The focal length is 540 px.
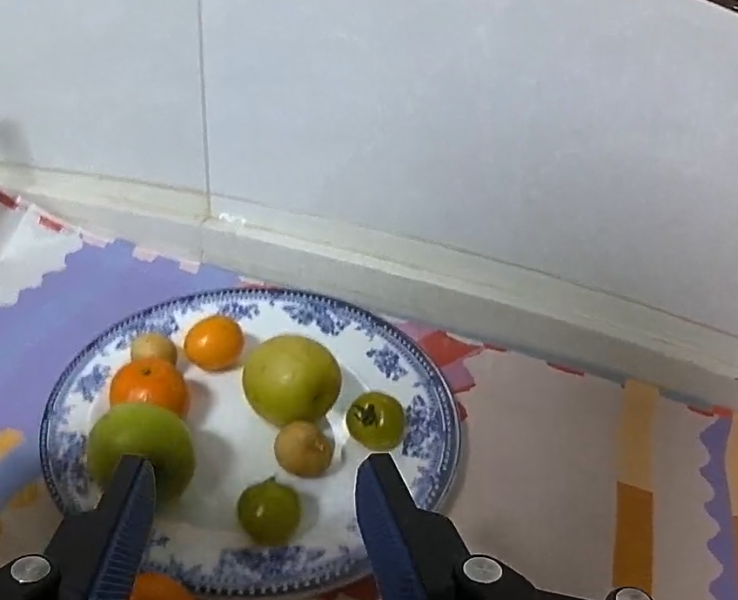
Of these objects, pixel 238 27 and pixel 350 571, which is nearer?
pixel 350 571

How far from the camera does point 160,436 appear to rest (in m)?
0.202

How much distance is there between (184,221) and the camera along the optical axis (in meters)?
0.375

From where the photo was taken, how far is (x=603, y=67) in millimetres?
250

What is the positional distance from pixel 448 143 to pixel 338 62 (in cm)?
7.9

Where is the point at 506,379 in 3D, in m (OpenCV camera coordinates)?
(0.084, 0.047, 0.317)

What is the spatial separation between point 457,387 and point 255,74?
228 millimetres

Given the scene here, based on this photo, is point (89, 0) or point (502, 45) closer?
point (502, 45)

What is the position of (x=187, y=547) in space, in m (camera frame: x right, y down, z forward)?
(-0.072, 0.104, 0.197)

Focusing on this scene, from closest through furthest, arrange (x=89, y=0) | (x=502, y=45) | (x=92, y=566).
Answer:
(x=92, y=566) < (x=502, y=45) < (x=89, y=0)

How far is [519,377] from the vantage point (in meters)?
0.318

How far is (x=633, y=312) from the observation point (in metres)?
0.311

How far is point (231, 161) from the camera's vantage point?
353 millimetres

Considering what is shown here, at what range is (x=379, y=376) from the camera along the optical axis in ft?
1.010

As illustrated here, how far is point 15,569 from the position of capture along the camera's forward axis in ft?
0.207

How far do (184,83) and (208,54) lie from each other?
0.097 feet

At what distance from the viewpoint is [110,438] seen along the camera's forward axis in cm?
19.7

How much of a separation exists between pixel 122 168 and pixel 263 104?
144 millimetres

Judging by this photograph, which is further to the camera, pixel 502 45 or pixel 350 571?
pixel 502 45

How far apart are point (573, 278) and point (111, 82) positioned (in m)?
0.351

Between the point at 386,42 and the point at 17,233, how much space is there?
0.345m

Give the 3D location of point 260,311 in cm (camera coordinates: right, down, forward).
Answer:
(-7.0, 0.7, 34.4)

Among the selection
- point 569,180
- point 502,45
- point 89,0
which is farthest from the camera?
point 89,0
